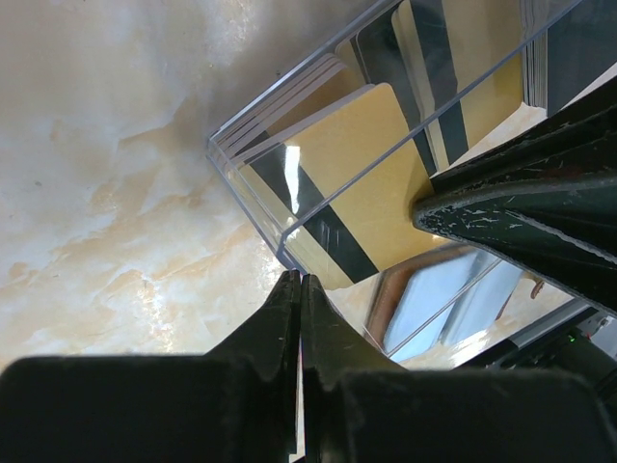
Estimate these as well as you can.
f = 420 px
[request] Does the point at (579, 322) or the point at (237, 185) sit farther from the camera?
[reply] point at (579, 322)
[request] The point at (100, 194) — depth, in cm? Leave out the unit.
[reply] 13.8
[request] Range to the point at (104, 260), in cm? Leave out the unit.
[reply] 15.2
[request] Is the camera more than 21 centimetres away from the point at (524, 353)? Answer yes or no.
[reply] Yes
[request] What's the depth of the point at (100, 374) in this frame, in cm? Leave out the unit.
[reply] 3.2
